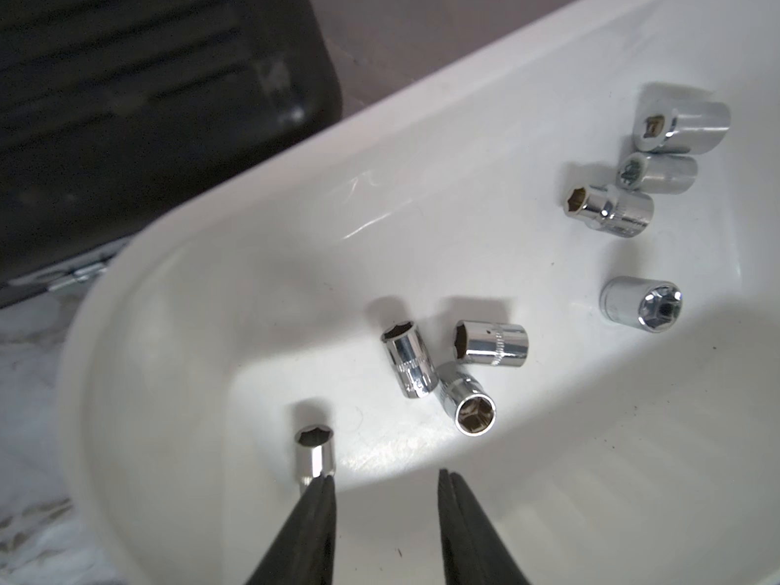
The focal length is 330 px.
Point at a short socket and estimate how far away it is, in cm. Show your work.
Pixel: (613, 209)
Opposite edges: (569, 196), (650, 221)
Size in the image = sqrt((650 - 569)^2 + (221 - 196)^2) = 85 px
Physical size: about 3.2 cm
Depth = focal length * physical size / size in the image = 330 * 3.2 / 85 = 12.4 cm
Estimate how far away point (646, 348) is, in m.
0.155
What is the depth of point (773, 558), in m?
0.103
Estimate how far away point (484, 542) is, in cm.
6.7
